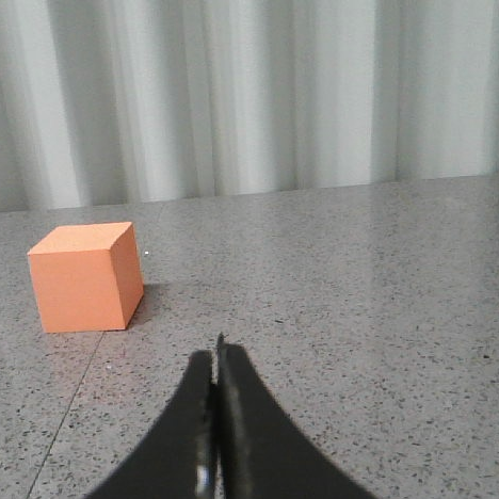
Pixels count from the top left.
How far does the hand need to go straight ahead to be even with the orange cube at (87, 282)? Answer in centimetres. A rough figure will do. Approx. 23 cm.
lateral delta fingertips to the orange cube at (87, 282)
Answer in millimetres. 88 mm to the left.
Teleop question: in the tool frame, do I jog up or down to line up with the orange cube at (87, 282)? Down.
